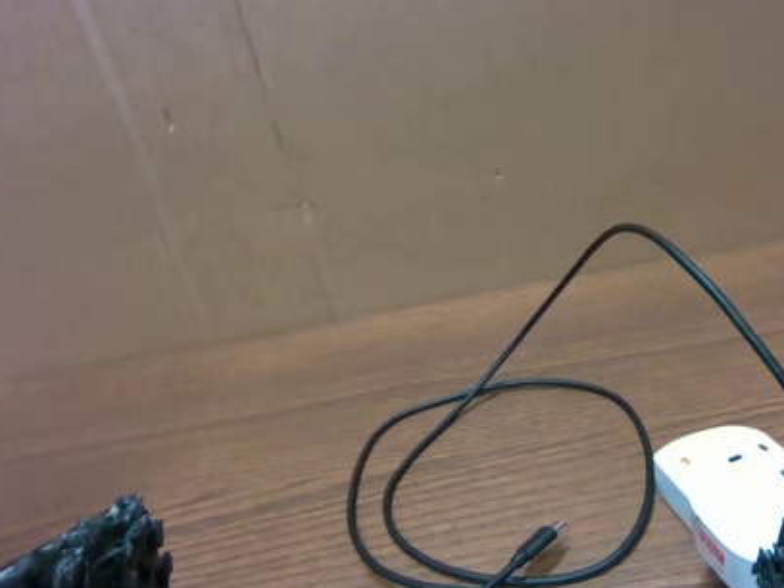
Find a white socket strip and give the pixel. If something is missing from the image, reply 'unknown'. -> (721, 489)
